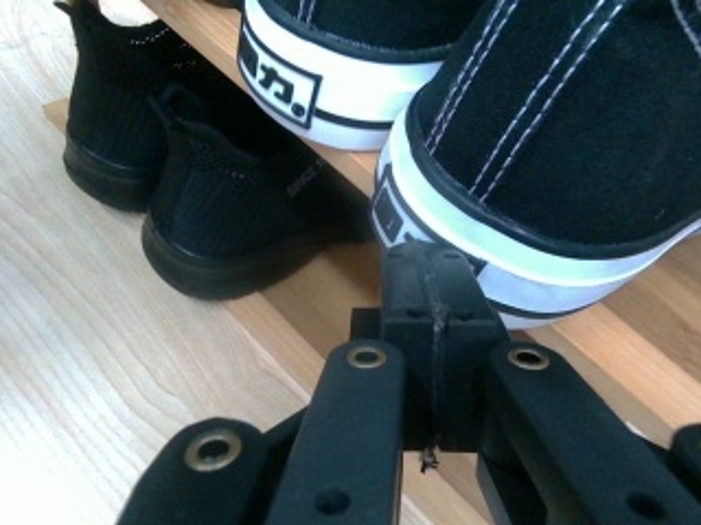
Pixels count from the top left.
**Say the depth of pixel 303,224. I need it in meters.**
0.307 m

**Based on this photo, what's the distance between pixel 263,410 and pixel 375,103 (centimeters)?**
21.3 cm

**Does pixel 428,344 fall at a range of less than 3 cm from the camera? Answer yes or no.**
no

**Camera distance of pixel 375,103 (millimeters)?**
126 mm

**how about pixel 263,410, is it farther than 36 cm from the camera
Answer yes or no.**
no

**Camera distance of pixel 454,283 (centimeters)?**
9.0 cm

